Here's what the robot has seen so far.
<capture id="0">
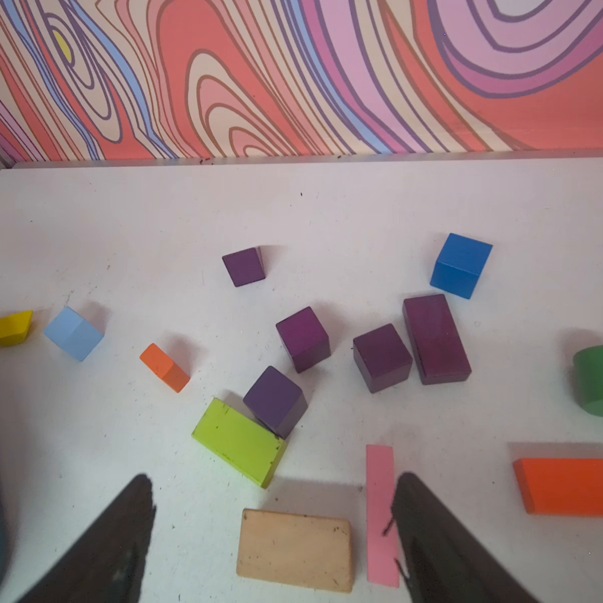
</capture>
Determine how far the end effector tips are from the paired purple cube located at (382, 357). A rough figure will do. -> 150 mm from the fingertips.
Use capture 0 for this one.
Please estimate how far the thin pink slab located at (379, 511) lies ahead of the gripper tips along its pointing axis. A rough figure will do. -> I'd say 54 mm.
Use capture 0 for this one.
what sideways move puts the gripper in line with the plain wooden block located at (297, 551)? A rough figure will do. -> About 13 mm to the right.
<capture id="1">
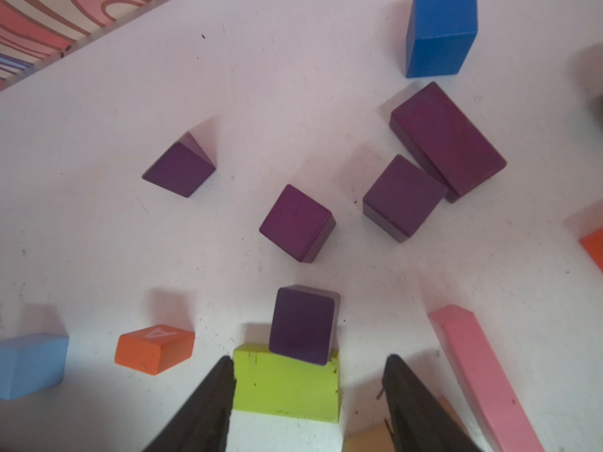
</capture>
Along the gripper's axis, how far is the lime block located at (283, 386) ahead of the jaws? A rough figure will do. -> 25 mm along the approach axis.
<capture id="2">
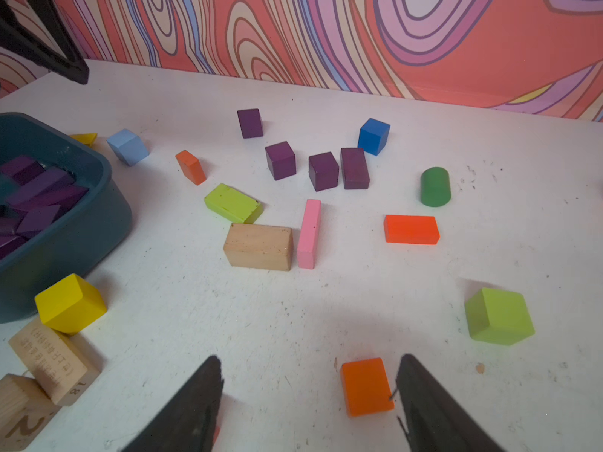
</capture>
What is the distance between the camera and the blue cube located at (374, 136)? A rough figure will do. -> Approximately 333 mm.
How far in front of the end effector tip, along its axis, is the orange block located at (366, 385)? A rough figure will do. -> Something like 48 mm.
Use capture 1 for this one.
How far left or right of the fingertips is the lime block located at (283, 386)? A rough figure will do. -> 14 mm to the left to line up with the lime block located at (283, 386).
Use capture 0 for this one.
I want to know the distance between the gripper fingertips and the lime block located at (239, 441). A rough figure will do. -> The lime block located at (239, 441) is 143 mm away.
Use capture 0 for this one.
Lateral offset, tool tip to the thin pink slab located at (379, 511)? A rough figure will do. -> 58 mm to the right, approximately.
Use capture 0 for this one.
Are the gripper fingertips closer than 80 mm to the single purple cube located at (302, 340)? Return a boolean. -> False
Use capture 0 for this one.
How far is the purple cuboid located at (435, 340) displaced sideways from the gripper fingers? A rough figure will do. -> About 113 mm to the right.
